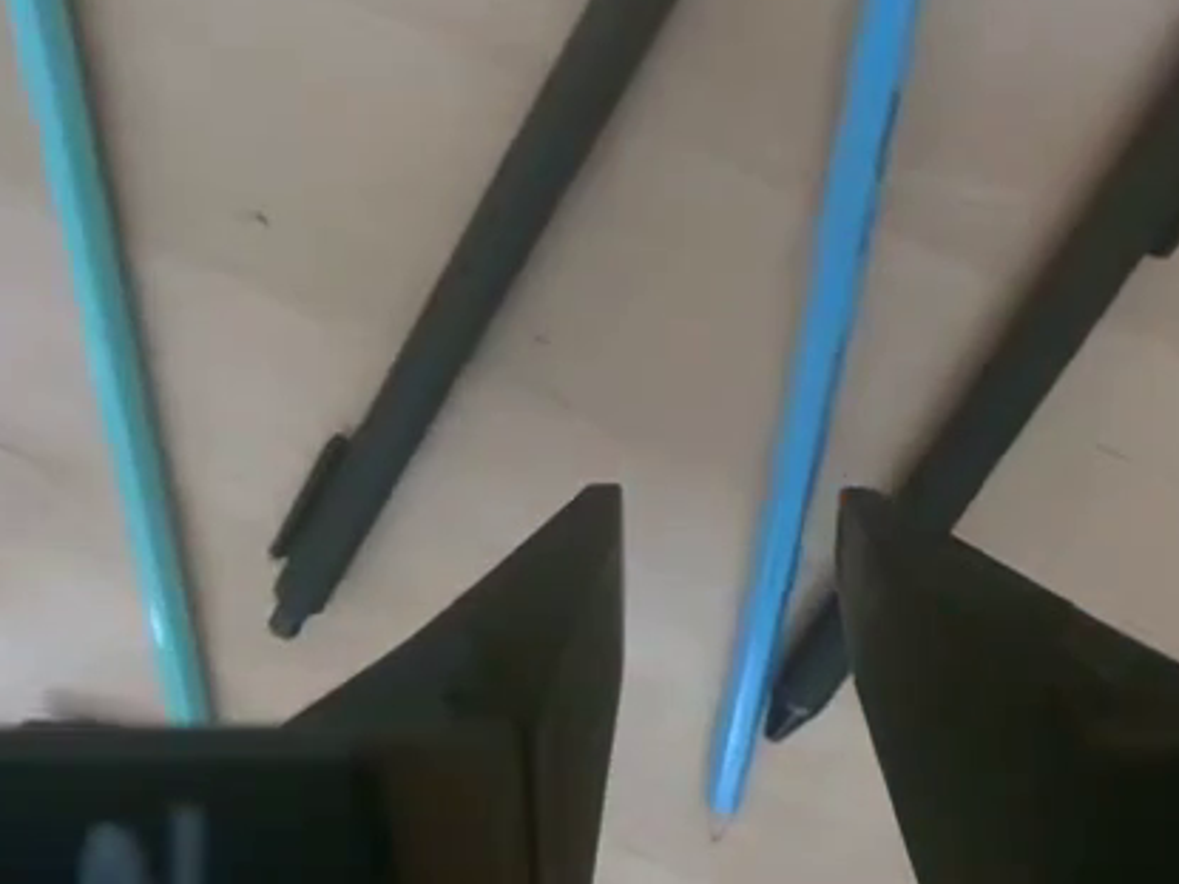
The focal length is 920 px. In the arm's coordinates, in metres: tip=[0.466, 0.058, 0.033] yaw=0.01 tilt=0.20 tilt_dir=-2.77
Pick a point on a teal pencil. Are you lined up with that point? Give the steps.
Teal pencil: pixel (100, 319)
Where the gripper would land: (773, 391)
Gap right in the picture: about -0.111 m
Gap up in the picture: about 0.006 m
Picture right, in the arm's axes = (cos(yaw), sin(yaw)) = (cos(0.01), sin(0.01)) = (1.000, 0.010)
Picture up, in the arm's axes = (-sin(yaw), cos(yaw)) = (-0.010, 1.000)
Move = gap right * picture right + gap up * picture up = -0.111 * (1.000, 0.010) + 0.006 * (-0.010, 1.000) = (-0.111, 0.005) m
Goal = tip + move = (0.466, 0.058) + (-0.111, 0.005) = (0.355, 0.063) m
Length of the move = sqrt((-0.111)^2 + 0.005^2) = 0.111 m
Lined up (within 0.02 m)? 0.111 >= 0.02, so no
